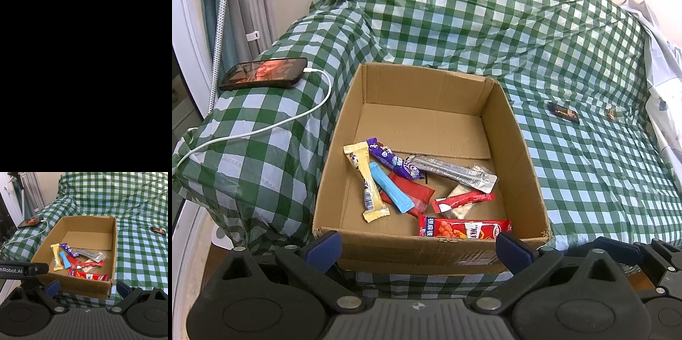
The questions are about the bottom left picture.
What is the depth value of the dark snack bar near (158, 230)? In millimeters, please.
479
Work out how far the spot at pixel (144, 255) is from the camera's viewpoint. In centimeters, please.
40.9
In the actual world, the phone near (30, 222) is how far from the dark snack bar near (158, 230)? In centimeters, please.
77.2
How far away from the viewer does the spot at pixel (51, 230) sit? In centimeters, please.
42.2
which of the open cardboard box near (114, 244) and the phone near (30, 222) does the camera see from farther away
phone
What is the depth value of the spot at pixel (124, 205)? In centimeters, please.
62.1
